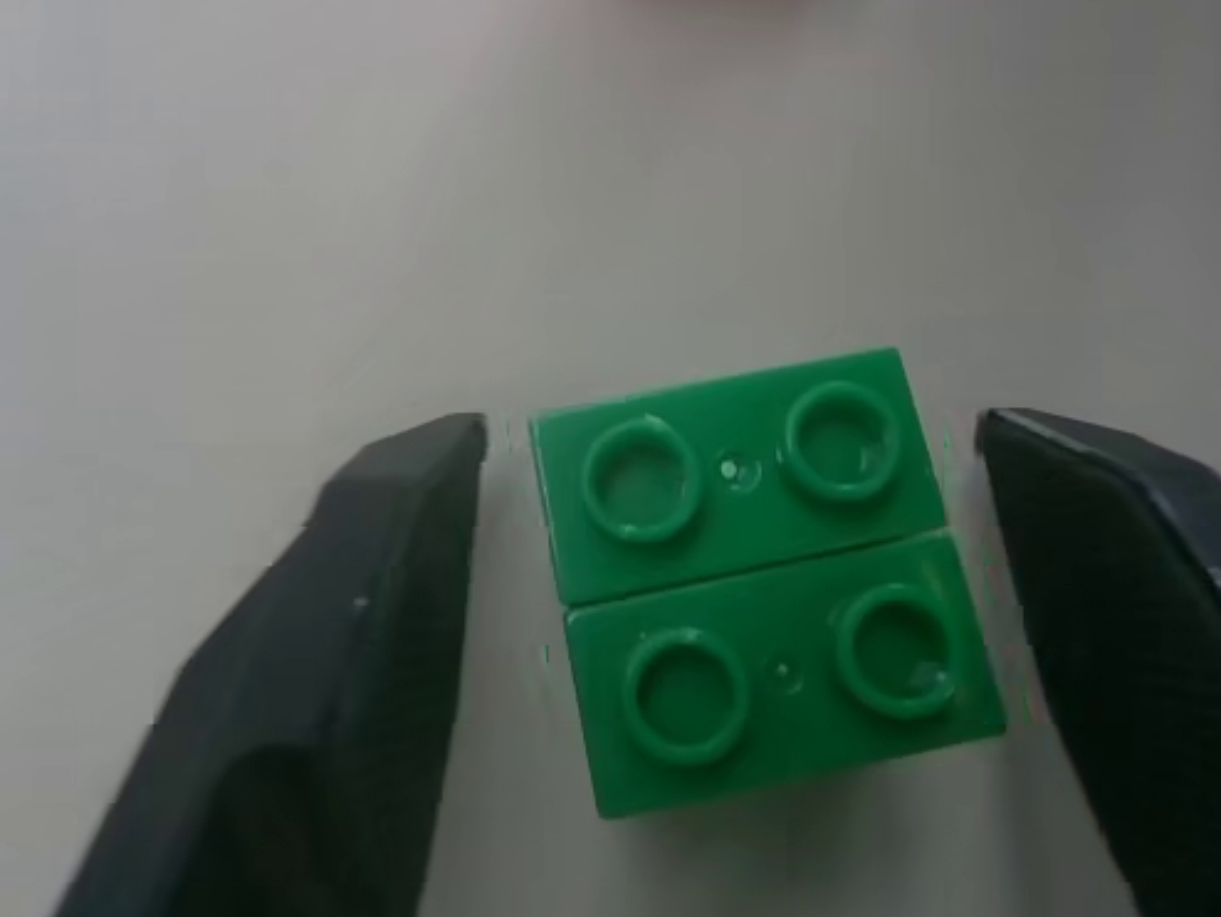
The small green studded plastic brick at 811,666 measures 0.016 m across.
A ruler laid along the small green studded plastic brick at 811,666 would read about 0.033 m.
